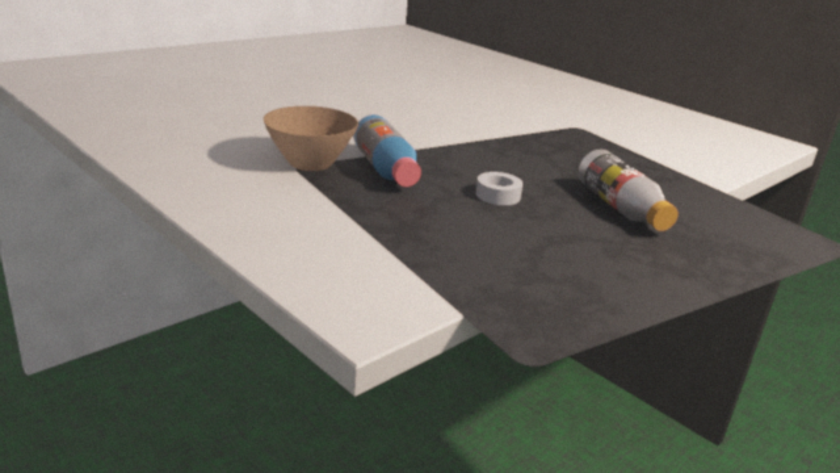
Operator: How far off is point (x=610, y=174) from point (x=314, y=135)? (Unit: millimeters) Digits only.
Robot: 342
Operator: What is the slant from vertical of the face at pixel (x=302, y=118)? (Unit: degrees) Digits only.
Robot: 26
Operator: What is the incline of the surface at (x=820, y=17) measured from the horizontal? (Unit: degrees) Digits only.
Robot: 90
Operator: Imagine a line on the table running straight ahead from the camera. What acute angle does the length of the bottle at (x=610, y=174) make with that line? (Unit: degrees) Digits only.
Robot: 21
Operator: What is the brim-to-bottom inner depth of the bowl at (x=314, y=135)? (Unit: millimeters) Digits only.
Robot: 49
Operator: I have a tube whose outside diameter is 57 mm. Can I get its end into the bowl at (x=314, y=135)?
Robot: Yes.
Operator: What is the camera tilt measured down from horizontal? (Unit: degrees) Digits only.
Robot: 27
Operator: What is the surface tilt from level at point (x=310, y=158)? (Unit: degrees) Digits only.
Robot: 57
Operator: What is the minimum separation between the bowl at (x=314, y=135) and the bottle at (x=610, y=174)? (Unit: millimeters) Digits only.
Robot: 273
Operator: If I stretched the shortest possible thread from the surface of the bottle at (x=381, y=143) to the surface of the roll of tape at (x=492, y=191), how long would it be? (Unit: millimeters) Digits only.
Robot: 69
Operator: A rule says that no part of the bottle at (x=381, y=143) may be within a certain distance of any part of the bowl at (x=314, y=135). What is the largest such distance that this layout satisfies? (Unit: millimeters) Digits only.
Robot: 13
